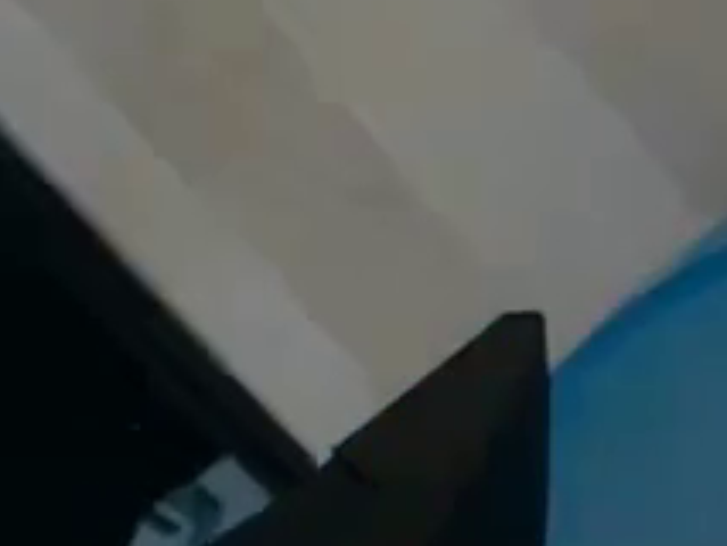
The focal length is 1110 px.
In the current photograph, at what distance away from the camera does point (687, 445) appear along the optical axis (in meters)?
0.20

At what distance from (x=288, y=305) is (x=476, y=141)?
0.07m

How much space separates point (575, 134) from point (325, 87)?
51 millimetres

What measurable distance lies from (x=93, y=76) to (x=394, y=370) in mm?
88

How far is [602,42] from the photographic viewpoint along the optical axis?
0.576ft

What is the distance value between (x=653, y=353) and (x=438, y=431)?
12.7cm

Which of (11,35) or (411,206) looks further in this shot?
(11,35)

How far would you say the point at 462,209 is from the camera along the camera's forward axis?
209 millimetres

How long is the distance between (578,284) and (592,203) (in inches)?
0.71

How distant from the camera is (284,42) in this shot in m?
0.21

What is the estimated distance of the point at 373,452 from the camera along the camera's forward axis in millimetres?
79

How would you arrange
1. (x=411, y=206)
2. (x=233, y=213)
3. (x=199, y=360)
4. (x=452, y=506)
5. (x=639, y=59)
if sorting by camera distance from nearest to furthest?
(x=452, y=506) < (x=639, y=59) < (x=411, y=206) < (x=233, y=213) < (x=199, y=360)

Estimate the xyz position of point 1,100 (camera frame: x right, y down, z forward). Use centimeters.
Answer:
(-7.9, -3.9, 26.9)

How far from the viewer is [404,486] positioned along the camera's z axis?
0.07 meters

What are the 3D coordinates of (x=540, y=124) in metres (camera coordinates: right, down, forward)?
(0.031, -0.026, 0.190)

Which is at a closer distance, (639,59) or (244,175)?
(639,59)

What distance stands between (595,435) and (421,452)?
14.5 centimetres

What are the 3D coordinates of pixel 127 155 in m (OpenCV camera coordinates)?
(-0.049, -0.026, 0.252)

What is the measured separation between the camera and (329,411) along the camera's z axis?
256 millimetres

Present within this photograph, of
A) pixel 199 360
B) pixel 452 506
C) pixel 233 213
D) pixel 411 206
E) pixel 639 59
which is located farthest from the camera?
pixel 199 360

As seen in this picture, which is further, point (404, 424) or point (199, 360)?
point (199, 360)

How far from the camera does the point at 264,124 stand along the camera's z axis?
226mm

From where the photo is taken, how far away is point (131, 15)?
23.2 centimetres
